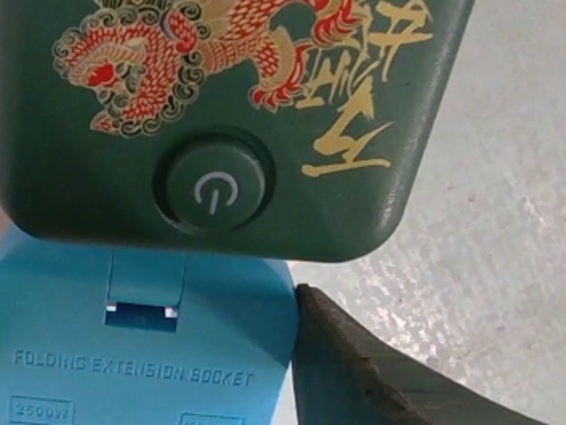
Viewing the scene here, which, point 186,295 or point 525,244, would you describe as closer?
point 186,295

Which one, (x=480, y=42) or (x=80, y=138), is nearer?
(x=80, y=138)

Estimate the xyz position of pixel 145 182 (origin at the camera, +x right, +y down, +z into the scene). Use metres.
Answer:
(-0.018, -0.004, 0.088)

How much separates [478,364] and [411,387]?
16.7 centimetres

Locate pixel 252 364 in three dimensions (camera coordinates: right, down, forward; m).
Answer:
(-0.007, 0.032, 0.144)

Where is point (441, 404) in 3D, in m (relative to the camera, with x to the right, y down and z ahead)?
(0.019, 0.024, 0.089)

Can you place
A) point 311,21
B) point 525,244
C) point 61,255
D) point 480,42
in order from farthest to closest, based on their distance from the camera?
point 525,244 → point 480,42 → point 61,255 → point 311,21

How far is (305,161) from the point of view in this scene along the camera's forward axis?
9.1cm

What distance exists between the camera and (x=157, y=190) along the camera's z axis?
0.09m

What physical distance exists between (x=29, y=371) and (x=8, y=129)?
7.2cm

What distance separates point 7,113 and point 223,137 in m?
0.03

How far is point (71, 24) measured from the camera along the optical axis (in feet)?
0.25

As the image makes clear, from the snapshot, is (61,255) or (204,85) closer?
(204,85)

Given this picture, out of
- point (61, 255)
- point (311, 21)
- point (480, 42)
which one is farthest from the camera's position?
point (480, 42)

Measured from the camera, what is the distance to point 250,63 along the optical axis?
0.08 meters

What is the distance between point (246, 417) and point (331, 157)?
7.9 centimetres

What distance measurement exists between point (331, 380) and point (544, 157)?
0.13 m

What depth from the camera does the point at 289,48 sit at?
83 millimetres

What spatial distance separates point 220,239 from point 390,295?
0.14 m

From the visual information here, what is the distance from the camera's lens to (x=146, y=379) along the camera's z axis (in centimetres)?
14.2

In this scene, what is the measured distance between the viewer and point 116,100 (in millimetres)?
82

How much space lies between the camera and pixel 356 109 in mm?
89

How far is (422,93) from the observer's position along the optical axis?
9.0 centimetres
